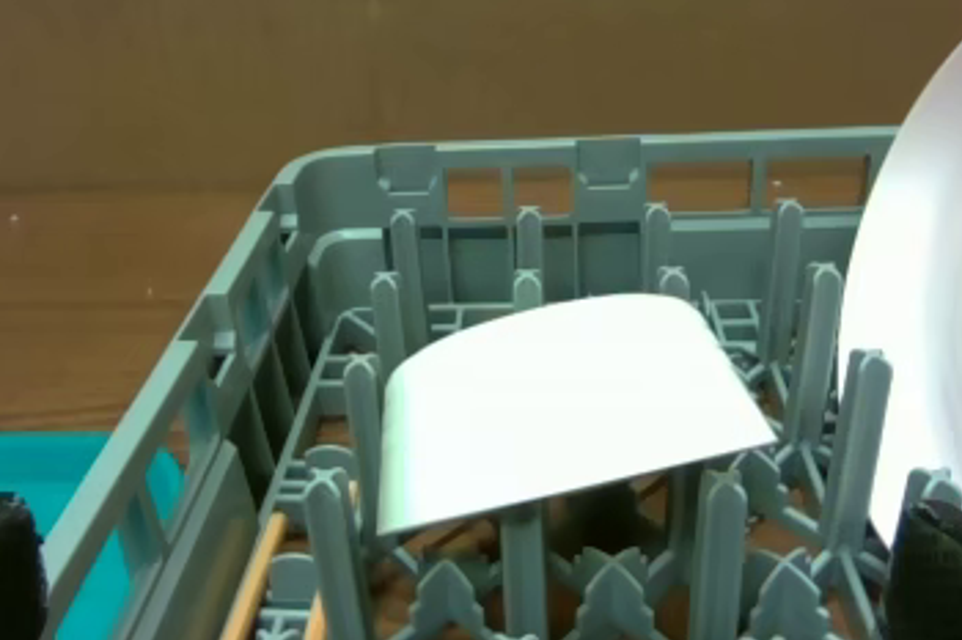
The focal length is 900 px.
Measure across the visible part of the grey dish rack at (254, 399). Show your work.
Physical span ~ 22.8 cm
Edge pixels: (122, 423), (880, 423)
Span in pixels = 880 - 122 = 758 px
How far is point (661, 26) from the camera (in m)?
0.585
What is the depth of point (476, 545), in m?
0.321
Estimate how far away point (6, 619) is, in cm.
8.9
